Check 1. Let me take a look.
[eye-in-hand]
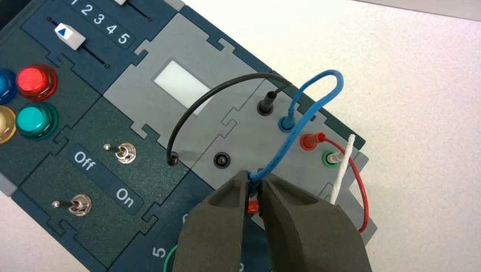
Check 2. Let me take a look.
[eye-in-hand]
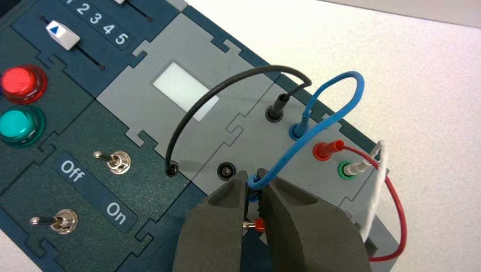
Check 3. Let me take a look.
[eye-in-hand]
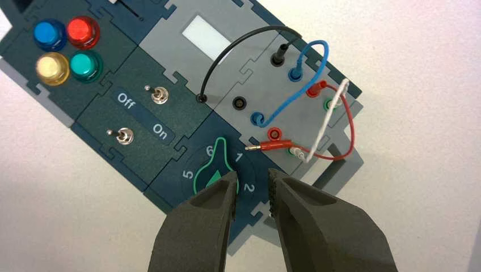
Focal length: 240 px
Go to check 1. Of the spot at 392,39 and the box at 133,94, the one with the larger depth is the spot at 392,39.
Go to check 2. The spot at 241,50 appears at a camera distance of 0.194 metres.
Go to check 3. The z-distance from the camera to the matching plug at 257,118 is 0.231 metres.
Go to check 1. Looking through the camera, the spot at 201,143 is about 0.197 metres away.
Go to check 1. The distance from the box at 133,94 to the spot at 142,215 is 0.100 metres.
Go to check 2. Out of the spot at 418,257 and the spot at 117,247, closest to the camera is the spot at 117,247.
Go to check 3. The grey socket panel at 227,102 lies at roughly 0.236 metres from the camera.
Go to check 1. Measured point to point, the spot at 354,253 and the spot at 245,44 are 0.275 metres apart.
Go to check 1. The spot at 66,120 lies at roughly 0.199 metres from the camera.
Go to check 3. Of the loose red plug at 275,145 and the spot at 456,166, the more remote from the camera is the spot at 456,166.
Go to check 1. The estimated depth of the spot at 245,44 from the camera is 0.299 metres.
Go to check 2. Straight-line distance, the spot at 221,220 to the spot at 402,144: 0.267 metres.
